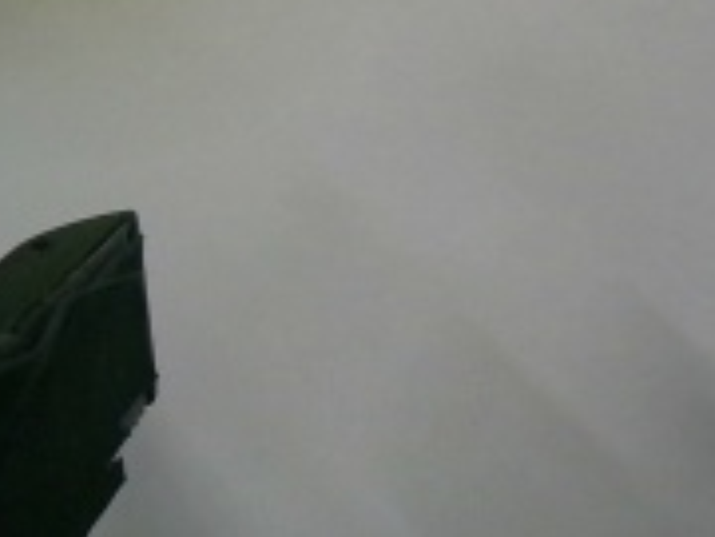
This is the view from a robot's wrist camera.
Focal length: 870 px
By my estimate, pixel <653, 312> is 13.4 centimeters from the camera.
Measured point to point, pixel <653, 312> and pixel <73, 260> are 8.9 centimeters apart.
The depth at pixel <446, 169> is 15.1 centimeters.
Looking through the camera, pixel <73, 260> is about 8.4 centimeters away.
The distance from the camera to pixel <125, 93> comes out to 17.1 centimeters.
Of the two, pixel <387, 49> and pixel <427, 292>, the farther is pixel <387, 49>.
Going straight from pixel <387, 49> to pixel <673, 459> covers 9.1 centimeters.
